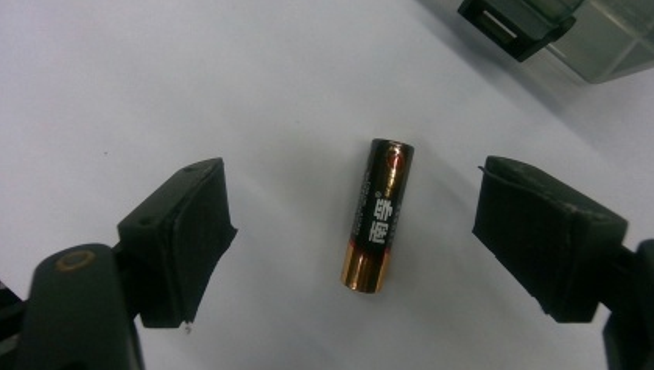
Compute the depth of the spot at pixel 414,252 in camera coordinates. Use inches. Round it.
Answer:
Around 5 inches.
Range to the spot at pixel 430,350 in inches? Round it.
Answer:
It's roughly 5 inches from the lens.
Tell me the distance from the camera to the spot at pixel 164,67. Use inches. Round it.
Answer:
Depth: 5 inches.
